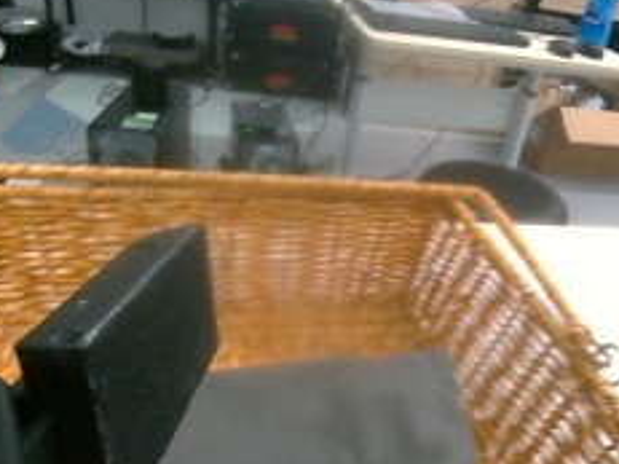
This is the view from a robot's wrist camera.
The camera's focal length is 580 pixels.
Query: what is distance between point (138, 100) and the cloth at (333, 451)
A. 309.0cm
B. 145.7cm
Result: B
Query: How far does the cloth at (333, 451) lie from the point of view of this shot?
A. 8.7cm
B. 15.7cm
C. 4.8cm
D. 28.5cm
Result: D
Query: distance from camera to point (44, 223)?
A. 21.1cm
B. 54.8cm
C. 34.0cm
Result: C
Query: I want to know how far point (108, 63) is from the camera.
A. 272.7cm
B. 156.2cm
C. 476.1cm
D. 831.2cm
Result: A
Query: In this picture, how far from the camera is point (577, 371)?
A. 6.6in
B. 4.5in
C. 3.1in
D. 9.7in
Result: D
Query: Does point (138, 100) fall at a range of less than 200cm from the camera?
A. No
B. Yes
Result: B
